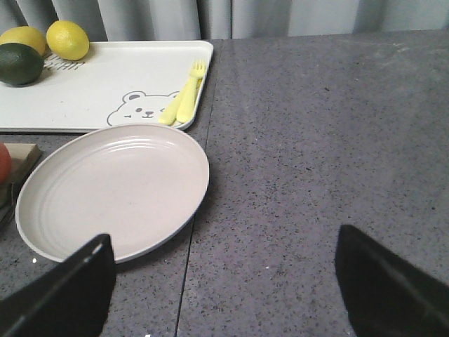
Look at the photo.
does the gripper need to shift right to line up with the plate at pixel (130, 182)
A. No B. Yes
A. No
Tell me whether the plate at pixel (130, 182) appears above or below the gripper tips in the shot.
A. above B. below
A. above
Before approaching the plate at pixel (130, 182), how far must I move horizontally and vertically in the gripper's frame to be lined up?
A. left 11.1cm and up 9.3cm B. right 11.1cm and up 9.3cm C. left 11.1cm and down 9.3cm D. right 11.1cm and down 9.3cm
C. left 11.1cm and down 9.3cm
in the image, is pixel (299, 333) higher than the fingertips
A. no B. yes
A. no
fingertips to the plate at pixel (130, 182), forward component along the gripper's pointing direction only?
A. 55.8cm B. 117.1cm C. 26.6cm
C. 26.6cm
